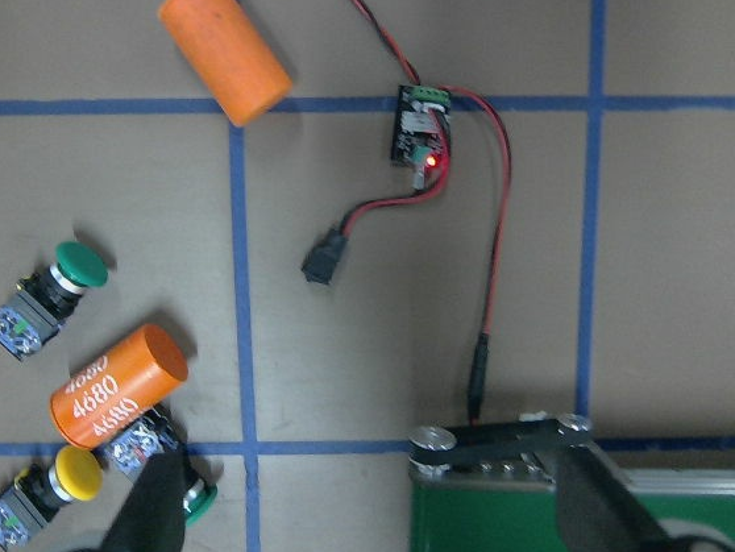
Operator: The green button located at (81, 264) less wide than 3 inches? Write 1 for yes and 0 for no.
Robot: 1
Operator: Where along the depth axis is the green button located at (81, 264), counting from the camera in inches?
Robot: Around 15.6 inches
